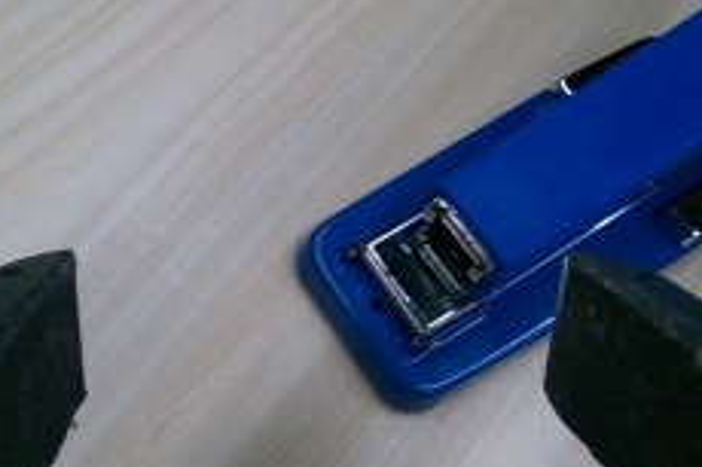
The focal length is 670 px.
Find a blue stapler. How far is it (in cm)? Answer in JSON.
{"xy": [633, 160], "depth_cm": 13.3}
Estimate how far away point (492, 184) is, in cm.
13.6
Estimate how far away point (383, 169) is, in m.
0.17
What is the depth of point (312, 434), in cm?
14.6
